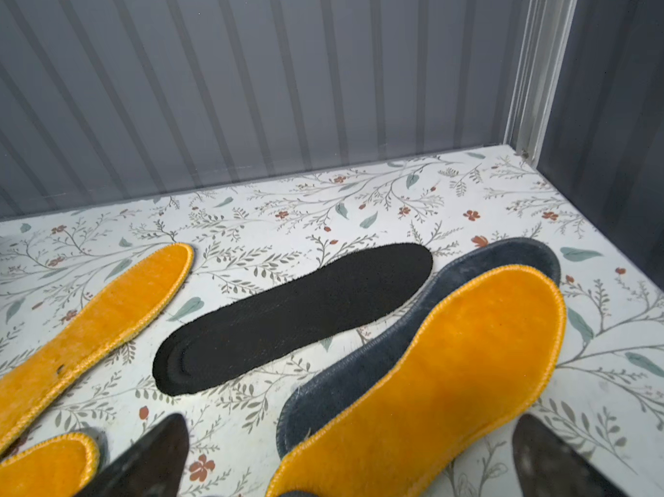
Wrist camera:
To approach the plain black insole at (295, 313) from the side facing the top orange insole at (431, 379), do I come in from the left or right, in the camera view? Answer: right
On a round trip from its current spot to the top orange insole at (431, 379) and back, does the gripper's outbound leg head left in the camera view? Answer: no
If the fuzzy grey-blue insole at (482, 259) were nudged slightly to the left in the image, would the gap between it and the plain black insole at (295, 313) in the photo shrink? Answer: yes
